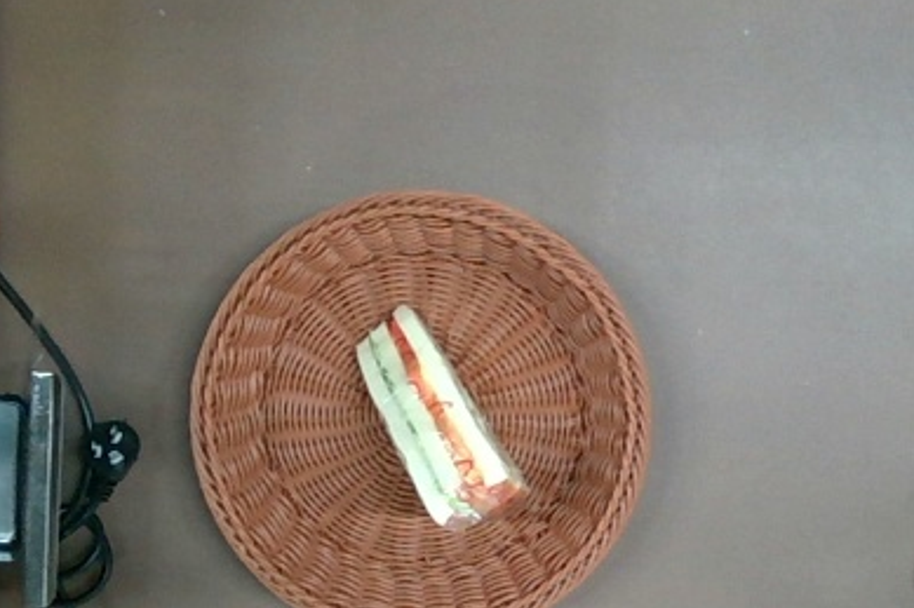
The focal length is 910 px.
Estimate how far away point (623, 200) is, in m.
0.612
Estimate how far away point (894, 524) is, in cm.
64.5
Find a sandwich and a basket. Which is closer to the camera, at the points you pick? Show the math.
Sandwich: pixel (442, 419), depth ≈ 53.1 cm
Basket: pixel (280, 541), depth ≈ 61.1 cm
Depths: 53.1 < 61.1
Closer to the camera: sandwich
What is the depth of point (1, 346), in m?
0.624
